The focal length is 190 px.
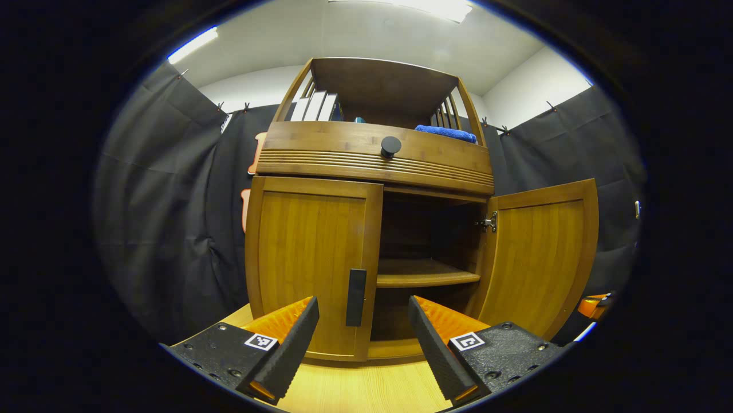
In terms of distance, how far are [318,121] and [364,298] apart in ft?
1.398

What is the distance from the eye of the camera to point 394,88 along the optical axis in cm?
57.9

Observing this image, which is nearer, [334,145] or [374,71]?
[334,145]

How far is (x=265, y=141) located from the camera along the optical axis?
0.334m

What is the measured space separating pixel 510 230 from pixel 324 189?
36.7 centimetres

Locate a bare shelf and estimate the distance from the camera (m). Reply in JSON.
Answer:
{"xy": [424, 278], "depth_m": 0.365}

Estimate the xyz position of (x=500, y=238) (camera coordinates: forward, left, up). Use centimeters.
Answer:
(29.3, -27.3, -6.5)

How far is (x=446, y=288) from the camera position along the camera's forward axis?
501mm

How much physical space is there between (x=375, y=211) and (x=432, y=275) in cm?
22.7

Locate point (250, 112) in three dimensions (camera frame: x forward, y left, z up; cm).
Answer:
(88.9, 77.6, 74.8)

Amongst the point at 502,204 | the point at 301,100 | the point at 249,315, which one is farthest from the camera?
the point at 249,315

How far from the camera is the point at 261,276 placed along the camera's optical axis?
0.990 feet

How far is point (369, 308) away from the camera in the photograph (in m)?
0.315

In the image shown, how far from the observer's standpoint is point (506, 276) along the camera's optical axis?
252 millimetres

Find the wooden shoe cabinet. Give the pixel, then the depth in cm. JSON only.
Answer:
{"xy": [372, 158], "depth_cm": 34.6}

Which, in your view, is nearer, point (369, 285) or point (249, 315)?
point (369, 285)

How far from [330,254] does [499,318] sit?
0.374 meters

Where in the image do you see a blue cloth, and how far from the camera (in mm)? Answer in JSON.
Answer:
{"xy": [445, 133], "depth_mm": 392}

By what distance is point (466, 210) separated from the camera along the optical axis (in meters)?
0.459

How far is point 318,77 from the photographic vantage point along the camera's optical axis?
1.723 feet

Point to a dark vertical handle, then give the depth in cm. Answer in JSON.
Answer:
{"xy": [355, 297], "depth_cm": 28.5}
